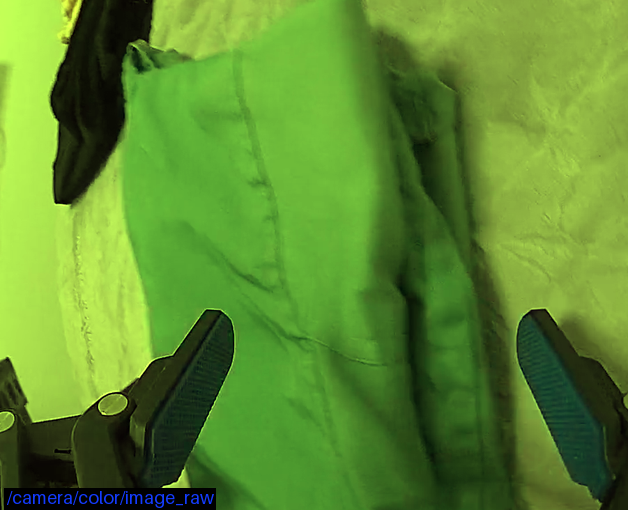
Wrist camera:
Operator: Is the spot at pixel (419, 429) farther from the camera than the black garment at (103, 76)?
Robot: no
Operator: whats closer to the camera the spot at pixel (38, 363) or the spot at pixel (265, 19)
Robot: the spot at pixel (265, 19)
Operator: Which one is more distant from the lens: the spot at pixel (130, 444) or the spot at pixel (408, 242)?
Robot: the spot at pixel (408, 242)
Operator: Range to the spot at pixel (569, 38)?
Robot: 108 mm
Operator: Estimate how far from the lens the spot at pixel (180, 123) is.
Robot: 197 mm
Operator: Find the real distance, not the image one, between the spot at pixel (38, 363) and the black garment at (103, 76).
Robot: 1388 mm
